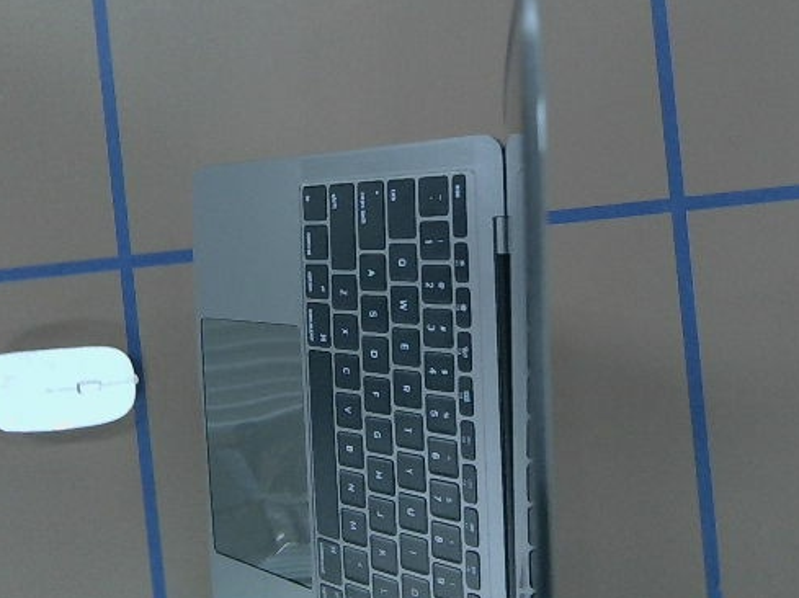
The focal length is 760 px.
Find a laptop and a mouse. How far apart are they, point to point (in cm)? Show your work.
Laptop: at (373, 291), depth ≈ 30.0 cm
Mouse: at (58, 389), depth ≈ 53.7 cm
Gap in the image plane ≈ 26.9 cm
Depth gap = 53.7 − 30.0 = 23.7 cm
Total distance = √(gap in the image plane² + depth gap²) = √(26.9² + 23.7²) = 35.9 cm
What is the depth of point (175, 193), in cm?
55.2
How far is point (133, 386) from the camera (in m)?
0.54
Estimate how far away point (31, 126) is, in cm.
55.6
